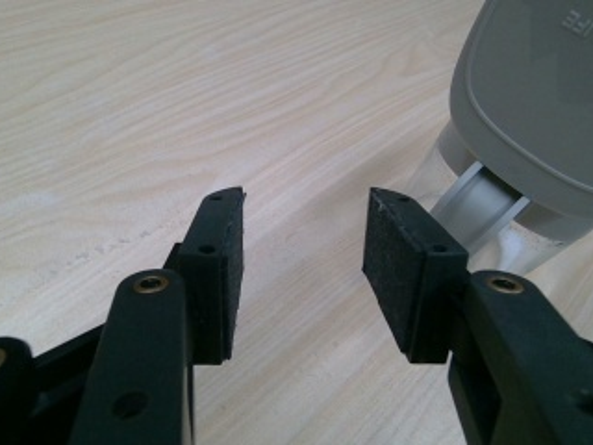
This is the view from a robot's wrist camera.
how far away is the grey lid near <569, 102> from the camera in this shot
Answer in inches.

~4.7 in

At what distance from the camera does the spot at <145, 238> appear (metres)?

~0.203 m

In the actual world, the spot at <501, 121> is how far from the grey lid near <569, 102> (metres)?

~0.019 m

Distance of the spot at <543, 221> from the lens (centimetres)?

~15.6 cm

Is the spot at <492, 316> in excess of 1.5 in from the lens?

Yes

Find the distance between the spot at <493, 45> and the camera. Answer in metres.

~0.125 m

